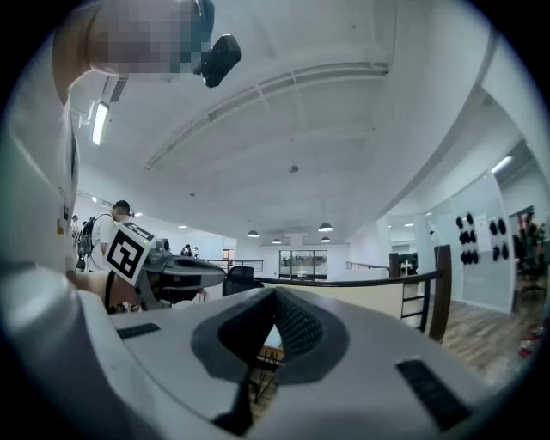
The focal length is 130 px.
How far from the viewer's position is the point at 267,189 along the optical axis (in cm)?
444.8

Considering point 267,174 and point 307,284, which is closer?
point 307,284

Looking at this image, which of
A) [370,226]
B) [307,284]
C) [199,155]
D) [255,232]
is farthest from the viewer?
[255,232]

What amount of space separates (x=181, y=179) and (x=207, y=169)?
4.030ft

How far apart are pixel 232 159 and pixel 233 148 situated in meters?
0.387

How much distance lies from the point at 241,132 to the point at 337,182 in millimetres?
3188

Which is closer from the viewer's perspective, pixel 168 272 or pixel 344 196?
pixel 168 272

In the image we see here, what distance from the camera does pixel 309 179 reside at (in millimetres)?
3841

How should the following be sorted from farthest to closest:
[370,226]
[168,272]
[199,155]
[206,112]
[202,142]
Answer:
[370,226]
[199,155]
[202,142]
[206,112]
[168,272]

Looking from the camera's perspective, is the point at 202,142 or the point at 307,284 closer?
the point at 307,284

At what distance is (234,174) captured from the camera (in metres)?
3.669

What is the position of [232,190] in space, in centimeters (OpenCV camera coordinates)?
(-158.0, -113.7, 453.7)

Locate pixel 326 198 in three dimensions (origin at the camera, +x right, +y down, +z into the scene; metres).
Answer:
(1.968, -0.914, 4.837)

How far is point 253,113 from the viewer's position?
1914 mm

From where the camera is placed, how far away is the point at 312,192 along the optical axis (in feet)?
14.801

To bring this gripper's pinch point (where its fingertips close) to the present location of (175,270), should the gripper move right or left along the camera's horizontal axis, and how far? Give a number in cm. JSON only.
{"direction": "left", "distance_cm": 16.5}

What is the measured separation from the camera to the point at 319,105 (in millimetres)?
1713

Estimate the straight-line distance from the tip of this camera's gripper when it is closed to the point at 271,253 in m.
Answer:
7.936

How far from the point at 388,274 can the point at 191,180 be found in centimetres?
610.5

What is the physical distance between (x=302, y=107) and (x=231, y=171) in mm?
2535

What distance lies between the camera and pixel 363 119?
5.883 ft

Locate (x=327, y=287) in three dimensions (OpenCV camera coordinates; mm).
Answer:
(492, 625, 1103)

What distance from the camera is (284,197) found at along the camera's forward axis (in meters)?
4.927

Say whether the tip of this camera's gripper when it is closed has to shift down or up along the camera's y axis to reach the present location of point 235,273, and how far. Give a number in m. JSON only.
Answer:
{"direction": "down", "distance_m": 0.511}

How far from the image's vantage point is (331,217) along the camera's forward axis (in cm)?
635.9

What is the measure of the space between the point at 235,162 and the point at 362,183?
362.4 centimetres

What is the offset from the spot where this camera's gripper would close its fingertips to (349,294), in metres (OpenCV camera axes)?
(0.688, 0.622, 0.909)
